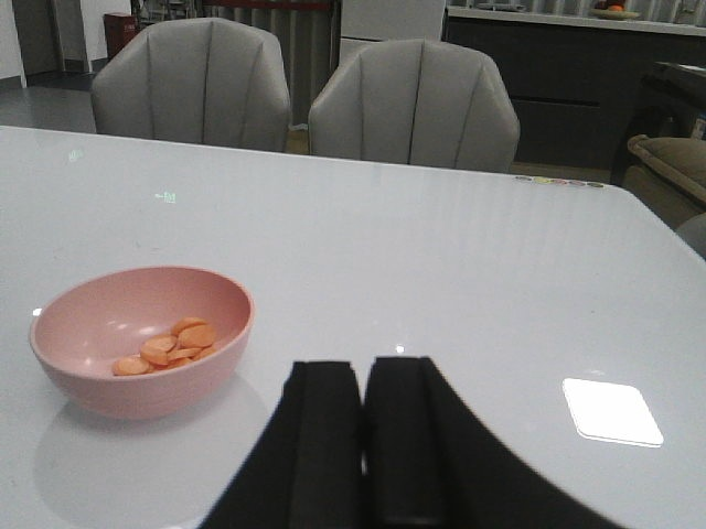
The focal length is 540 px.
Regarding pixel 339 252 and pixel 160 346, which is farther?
pixel 339 252

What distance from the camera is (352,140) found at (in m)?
1.284

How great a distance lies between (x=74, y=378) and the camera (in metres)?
0.298

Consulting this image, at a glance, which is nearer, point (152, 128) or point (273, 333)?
point (273, 333)

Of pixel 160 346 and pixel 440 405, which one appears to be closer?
pixel 440 405

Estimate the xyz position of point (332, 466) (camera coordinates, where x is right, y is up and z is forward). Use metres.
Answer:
(-0.002, -0.031, 0.078)

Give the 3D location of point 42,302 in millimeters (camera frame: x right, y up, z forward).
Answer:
(-262, -43, 467)

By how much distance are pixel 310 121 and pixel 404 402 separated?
119.3 centimetres

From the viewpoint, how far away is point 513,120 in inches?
46.19

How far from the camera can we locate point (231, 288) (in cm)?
40.3

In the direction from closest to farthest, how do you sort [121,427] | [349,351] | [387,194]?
1. [121,427]
2. [349,351]
3. [387,194]

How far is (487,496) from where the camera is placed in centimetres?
7.0

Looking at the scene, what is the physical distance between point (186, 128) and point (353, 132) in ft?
1.438

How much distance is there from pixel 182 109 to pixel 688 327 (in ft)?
3.976

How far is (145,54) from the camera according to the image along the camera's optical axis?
52.08 inches

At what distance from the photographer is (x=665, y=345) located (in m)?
0.481

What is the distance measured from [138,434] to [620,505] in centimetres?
29.3

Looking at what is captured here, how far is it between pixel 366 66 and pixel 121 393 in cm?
111.5

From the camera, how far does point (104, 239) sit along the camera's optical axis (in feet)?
1.910

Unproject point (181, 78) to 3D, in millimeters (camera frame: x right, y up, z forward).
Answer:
(-418, 430, 1356)

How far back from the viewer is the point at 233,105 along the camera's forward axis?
1347mm

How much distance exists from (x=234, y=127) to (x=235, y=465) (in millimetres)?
1142

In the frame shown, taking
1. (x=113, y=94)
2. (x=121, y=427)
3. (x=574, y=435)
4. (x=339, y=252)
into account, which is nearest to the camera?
(x=121, y=427)
